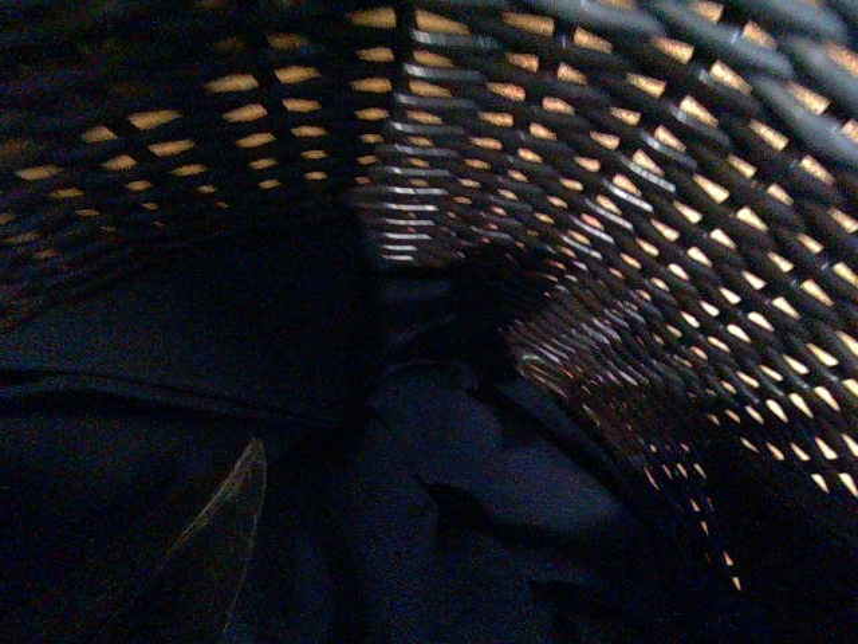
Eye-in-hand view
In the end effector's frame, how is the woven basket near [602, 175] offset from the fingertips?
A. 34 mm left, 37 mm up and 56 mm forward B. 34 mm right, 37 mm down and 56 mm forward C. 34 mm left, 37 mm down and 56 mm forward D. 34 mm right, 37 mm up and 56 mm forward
D
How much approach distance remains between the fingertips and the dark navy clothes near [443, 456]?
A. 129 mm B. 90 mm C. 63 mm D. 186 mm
C
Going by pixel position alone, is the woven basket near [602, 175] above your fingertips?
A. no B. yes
B
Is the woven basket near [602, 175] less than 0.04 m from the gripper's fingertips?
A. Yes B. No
B
